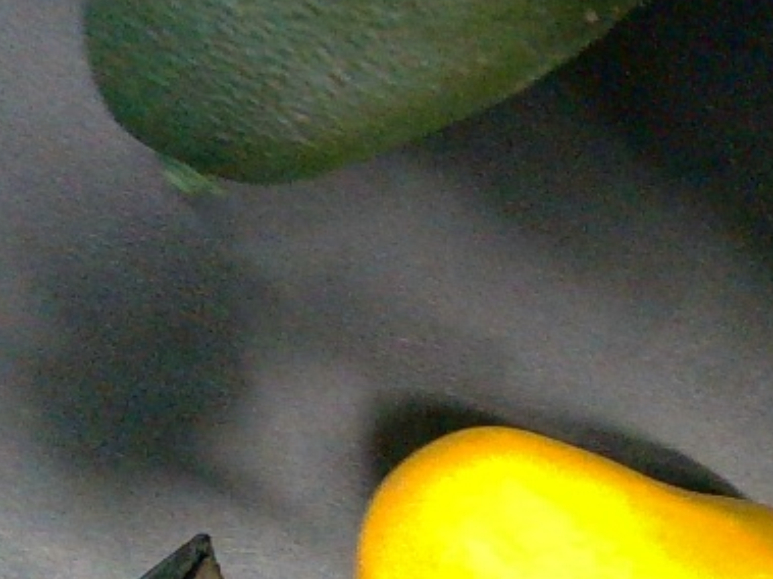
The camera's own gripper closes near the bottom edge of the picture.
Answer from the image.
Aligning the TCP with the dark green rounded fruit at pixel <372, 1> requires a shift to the left.
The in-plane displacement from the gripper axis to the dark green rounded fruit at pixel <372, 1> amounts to 18mm left and 62mm up.
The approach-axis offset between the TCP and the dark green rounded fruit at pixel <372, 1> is 10mm.
